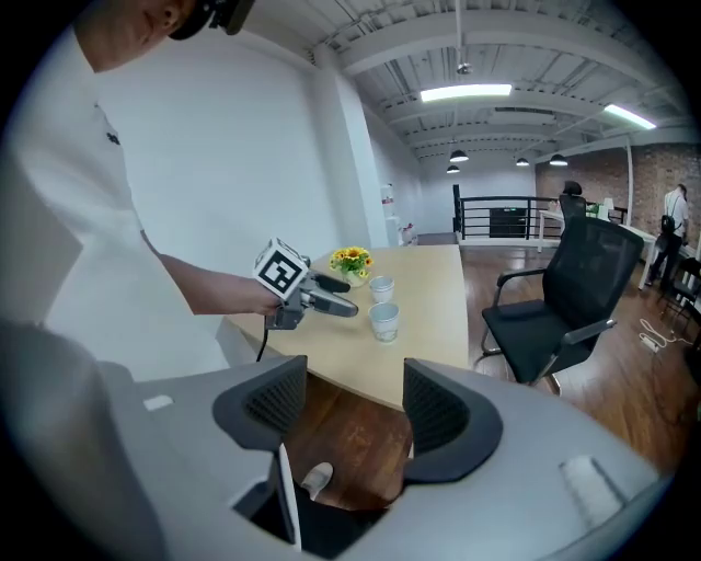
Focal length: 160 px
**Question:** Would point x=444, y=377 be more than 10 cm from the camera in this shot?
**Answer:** no

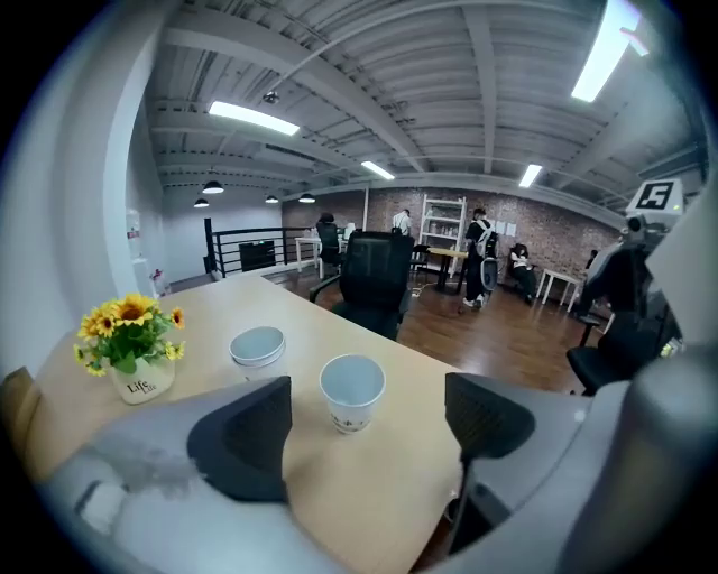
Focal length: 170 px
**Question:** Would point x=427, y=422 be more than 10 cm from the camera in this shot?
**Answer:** yes

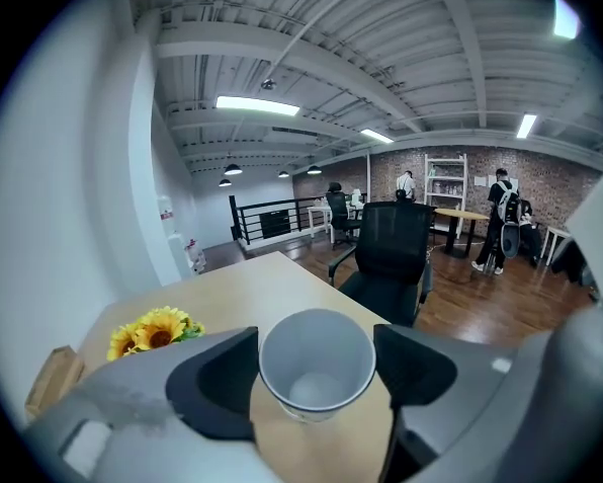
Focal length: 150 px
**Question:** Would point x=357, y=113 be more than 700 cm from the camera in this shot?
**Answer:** no

